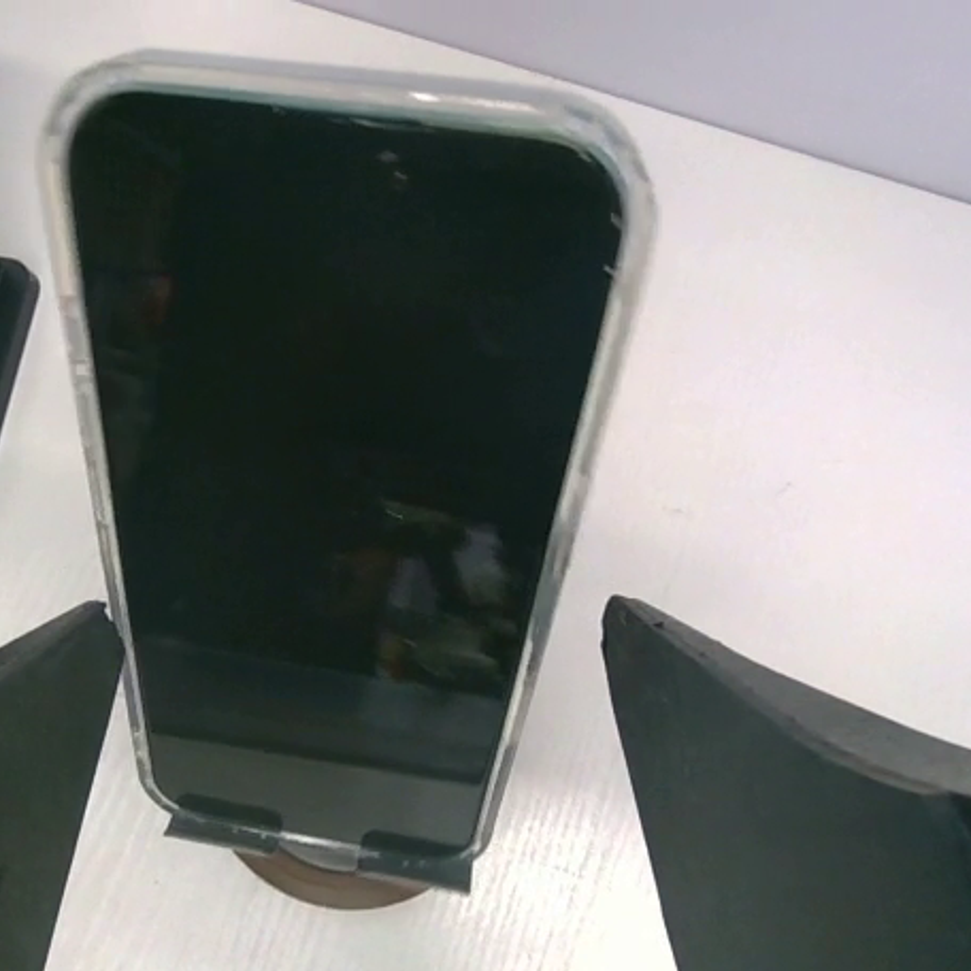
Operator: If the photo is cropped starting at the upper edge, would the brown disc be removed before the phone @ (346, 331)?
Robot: no
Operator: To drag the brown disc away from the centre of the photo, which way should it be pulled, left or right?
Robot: left
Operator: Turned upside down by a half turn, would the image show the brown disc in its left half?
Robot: no
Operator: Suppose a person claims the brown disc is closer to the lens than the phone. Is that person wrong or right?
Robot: wrong
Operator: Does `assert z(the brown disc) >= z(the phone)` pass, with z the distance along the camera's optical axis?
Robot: yes
